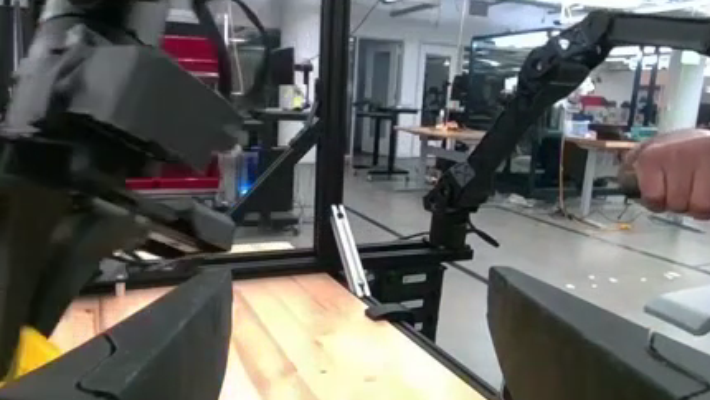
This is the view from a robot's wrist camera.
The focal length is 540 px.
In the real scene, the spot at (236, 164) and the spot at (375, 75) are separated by 205.5 centimeters, point to point.
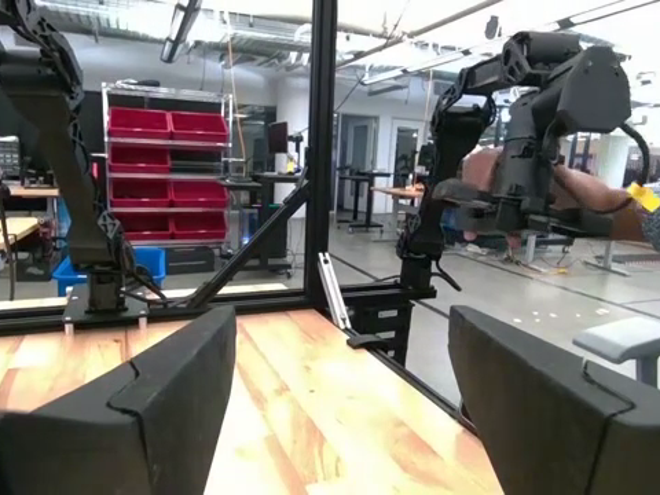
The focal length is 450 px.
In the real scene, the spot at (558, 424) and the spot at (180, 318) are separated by 72.9 centimeters, point to point.
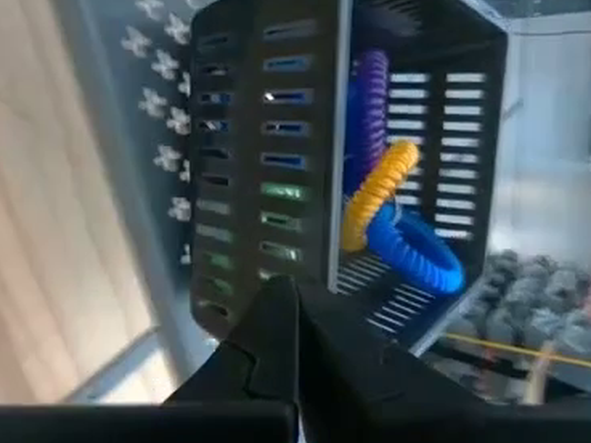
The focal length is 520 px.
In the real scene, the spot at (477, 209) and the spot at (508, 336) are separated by 255.9 centimeters, point to point.
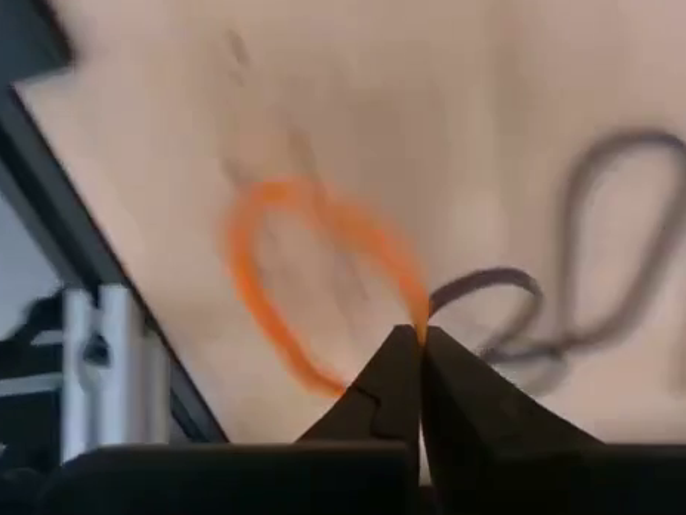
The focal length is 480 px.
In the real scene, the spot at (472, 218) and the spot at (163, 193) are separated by 7.7 centimeters, point to point.
